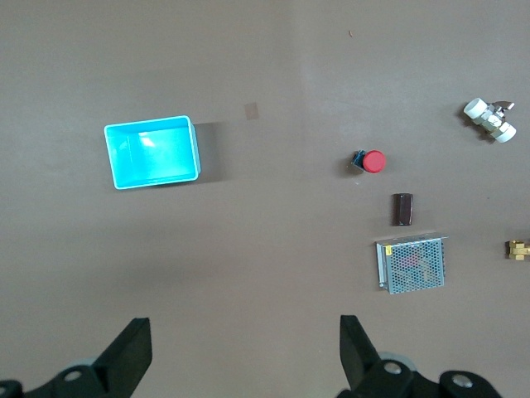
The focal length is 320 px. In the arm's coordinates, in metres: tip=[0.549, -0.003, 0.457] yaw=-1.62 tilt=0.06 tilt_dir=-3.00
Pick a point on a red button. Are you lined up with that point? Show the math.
Red button: at (373, 162)
Spot straight below the gripper: (259, 199)
Error right in the picture ≈ 0.195 m
Error up in the picture ≈ 0.070 m
Picture right, in the arm's axes = (cos(yaw), sin(yaw)) = (cos(-1.62), sin(-1.62)) = (-0.049, -0.999)
Picture up, in the arm's axes = (-sin(yaw), cos(yaw)) = (0.999, -0.049)
Move = error right × picture right + error up × picture up = 0.195 × (-0.049, -0.999) + 0.070 × (0.999, -0.049) = (0.060, -0.198) m
Goal = tip + move = (0.549, -0.003) + (0.060, -0.198) = (0.609, -0.201) m
Length of the move = √(0.060² + (-0.198)²) = 0.207 m
Lined up (within 0.02 m)? 0.207 ≥ 0.02, so no
